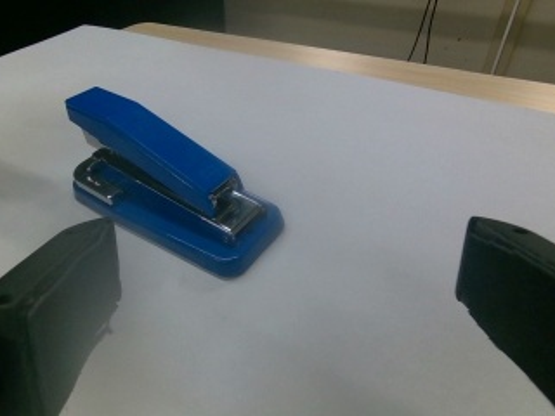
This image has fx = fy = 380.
[request] How much farther from the camera is point (514, 99) than point (170, 132)? Report lengths in inches.
[reply] about 5.9 inches
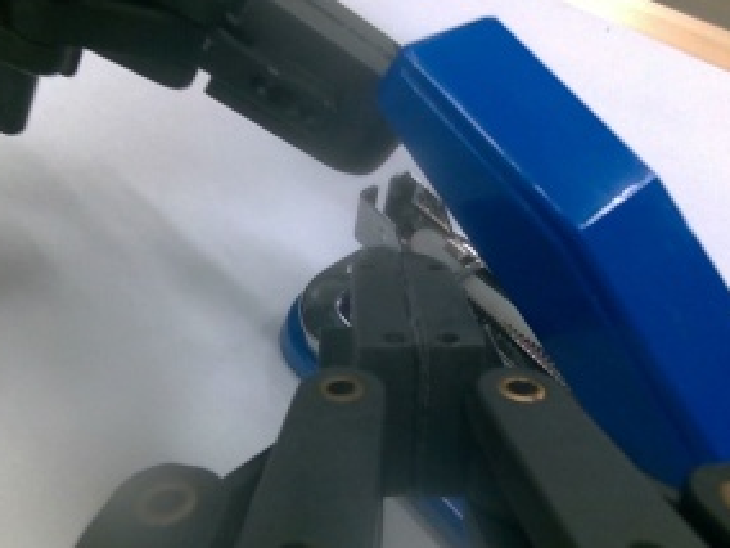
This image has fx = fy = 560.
[request] How much farther from the camera is point (119, 279) than point (471, 183)? Report lengths in inches.
[reply] about 2.4 inches
